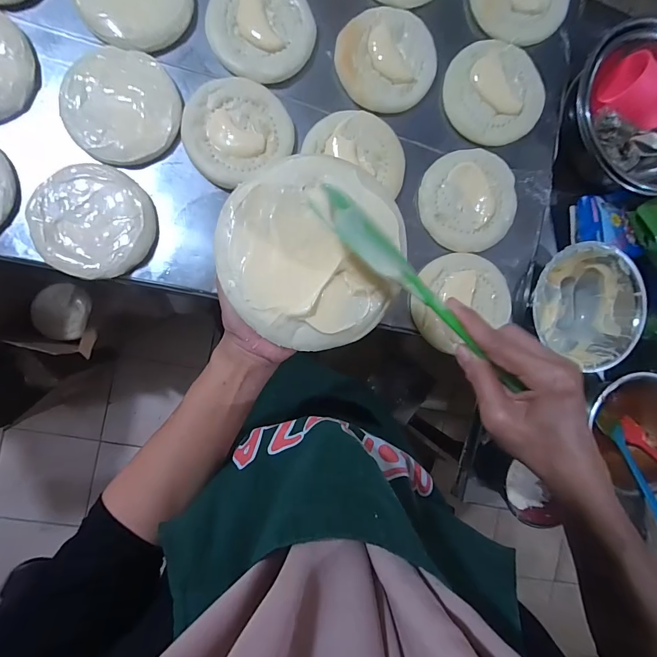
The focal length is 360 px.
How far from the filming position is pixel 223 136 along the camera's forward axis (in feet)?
1.599

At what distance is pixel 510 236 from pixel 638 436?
1.359 feet

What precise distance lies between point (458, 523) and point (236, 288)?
0.256 metres

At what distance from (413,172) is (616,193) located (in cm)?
36.5

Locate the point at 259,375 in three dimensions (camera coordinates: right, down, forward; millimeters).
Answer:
(-58, 39, 299)

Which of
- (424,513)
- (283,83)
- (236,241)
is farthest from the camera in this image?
(283,83)

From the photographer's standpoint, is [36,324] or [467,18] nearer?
[467,18]

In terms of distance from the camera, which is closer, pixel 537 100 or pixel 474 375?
pixel 474 375

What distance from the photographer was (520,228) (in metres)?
0.554

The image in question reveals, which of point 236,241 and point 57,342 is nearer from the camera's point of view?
point 236,241

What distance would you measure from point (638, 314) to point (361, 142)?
51.1cm

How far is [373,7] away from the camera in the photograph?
1.672ft

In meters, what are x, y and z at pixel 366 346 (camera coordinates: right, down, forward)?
(0.121, 0.056, 1.157)

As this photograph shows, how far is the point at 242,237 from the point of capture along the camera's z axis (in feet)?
0.871

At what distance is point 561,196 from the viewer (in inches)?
24.05

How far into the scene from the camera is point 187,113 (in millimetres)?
481

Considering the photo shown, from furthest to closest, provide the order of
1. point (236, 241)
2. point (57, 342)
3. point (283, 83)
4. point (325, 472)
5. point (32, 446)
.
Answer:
point (32, 446), point (57, 342), point (283, 83), point (236, 241), point (325, 472)

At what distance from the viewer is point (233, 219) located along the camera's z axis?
266 mm

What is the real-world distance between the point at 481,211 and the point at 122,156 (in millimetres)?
506

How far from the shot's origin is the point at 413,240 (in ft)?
1.770

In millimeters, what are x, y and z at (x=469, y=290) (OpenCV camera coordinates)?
(208, -56, 527)

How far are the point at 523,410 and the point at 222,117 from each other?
1.658 ft

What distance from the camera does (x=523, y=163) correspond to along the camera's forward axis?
55.1cm
